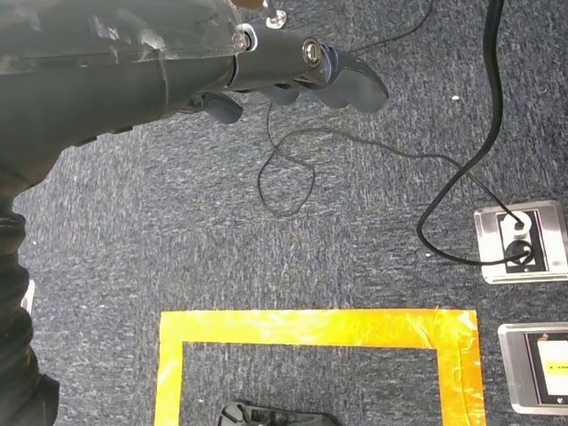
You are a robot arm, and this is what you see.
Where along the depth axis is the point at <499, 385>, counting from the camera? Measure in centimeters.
49.9
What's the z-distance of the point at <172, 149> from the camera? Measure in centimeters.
81.9
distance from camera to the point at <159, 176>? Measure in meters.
0.819
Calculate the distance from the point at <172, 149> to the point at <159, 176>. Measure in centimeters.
6.4
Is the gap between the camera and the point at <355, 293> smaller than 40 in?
yes
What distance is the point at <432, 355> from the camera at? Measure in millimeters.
537
